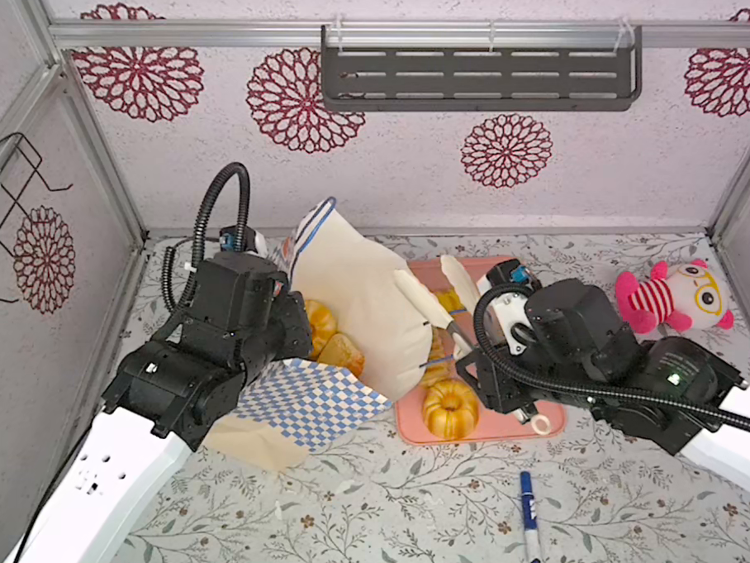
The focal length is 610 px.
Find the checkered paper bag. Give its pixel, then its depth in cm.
(284, 411), 80.7 cm
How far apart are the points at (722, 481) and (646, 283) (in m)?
0.339
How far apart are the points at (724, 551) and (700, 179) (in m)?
0.686
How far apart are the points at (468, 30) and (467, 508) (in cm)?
71.2
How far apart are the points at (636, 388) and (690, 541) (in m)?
0.518
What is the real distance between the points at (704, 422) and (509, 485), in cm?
50.1
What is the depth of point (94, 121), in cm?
106.6
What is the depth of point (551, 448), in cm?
94.9
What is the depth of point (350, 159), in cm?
115.4
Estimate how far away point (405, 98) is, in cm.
94.1
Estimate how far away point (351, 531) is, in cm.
86.8
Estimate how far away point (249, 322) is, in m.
0.537
